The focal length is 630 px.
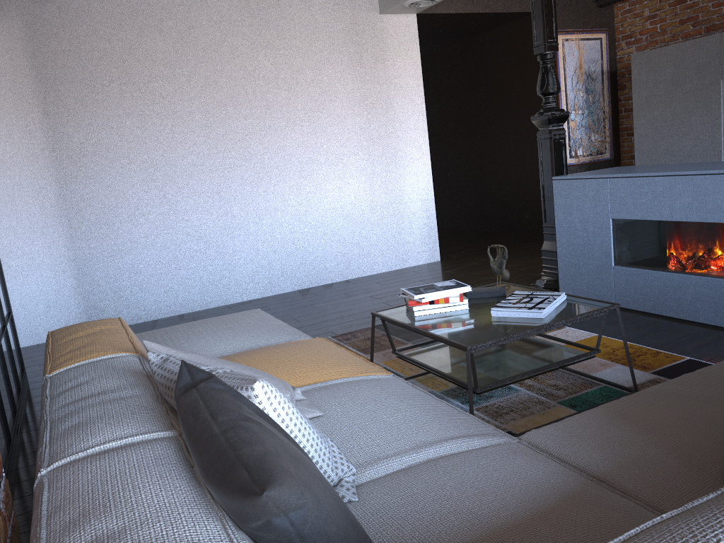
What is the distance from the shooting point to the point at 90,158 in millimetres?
4923

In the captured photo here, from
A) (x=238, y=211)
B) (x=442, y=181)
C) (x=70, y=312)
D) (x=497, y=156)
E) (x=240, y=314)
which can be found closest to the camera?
(x=240, y=314)

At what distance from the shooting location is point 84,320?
503 cm

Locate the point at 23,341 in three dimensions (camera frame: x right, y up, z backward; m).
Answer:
(-2.62, -0.51, -4.86)

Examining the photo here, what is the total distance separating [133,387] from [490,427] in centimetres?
93

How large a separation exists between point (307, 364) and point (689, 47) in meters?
5.18

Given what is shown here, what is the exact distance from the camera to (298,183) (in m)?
5.69

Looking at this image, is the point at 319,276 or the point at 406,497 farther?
the point at 319,276

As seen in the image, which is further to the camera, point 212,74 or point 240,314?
point 212,74

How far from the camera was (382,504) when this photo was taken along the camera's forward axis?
1282mm

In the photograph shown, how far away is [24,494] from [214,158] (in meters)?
3.45

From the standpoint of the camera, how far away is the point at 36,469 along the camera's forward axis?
120cm

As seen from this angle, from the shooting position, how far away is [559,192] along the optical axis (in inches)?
166

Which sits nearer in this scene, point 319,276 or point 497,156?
point 319,276

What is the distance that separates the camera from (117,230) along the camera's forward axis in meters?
5.06

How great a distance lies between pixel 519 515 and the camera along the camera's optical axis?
46.5 inches

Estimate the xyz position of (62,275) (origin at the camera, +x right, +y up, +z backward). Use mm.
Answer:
(-2353, 1, -4928)

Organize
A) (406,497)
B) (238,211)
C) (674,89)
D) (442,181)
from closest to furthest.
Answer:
(406,497), (238,211), (674,89), (442,181)

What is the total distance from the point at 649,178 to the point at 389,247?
9.72 feet

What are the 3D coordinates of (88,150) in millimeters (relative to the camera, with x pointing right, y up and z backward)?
(-2140, 976, -4911)

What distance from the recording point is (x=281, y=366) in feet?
7.37

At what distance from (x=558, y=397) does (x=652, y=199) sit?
1526 millimetres

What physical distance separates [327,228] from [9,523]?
481 centimetres
